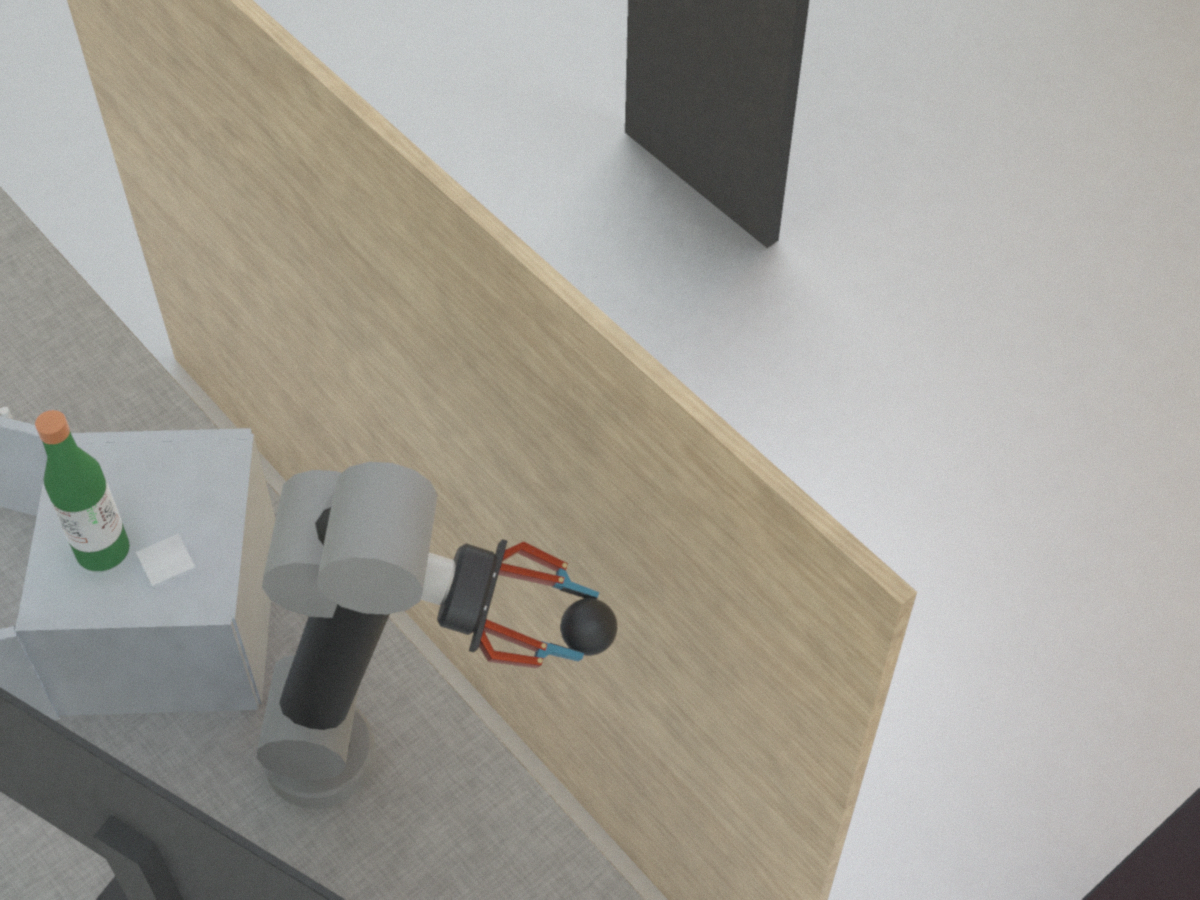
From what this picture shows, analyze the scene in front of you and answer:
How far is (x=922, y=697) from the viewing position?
106.64 inches

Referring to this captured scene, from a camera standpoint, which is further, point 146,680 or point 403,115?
point 403,115

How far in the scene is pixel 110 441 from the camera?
6.575 ft

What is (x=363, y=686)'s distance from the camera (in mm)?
2034

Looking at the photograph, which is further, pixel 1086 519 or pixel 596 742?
pixel 1086 519

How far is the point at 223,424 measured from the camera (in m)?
3.019

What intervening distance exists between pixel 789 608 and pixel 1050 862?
1.091 meters

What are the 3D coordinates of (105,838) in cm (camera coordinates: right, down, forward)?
(-46.3, 36.4, 162.1)

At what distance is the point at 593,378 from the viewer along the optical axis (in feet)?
5.737

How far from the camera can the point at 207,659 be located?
6.291 feet

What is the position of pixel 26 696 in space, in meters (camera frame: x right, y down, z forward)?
(-0.644, 0.277, 1.946)

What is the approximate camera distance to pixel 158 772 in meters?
1.967

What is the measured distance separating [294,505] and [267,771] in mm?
440

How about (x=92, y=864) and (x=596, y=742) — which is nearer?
(x=92, y=864)

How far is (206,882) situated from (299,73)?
878mm

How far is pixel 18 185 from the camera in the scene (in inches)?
132.34

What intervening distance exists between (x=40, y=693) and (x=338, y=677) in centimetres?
42.2
